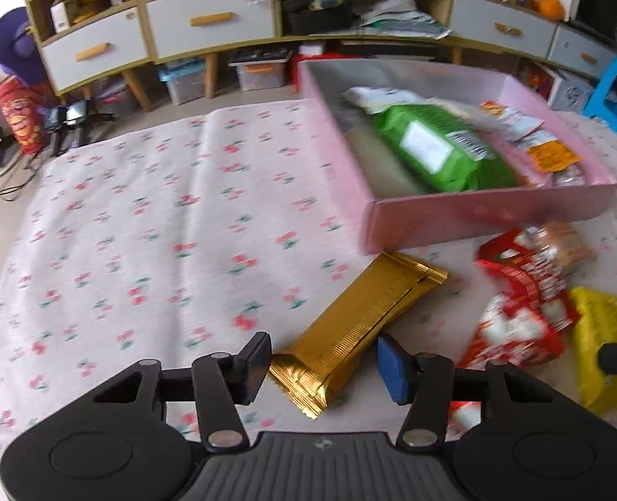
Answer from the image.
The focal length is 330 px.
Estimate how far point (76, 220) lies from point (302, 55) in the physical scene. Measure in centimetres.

About 91.5 centimetres.

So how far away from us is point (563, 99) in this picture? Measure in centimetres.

About 97.5 centimetres.

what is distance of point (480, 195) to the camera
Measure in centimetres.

About 16.9 centimetres.

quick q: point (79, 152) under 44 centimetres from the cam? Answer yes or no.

Yes.

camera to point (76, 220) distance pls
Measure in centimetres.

About 22.8 centimetres.

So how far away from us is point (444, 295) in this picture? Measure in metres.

About 0.179 metres.

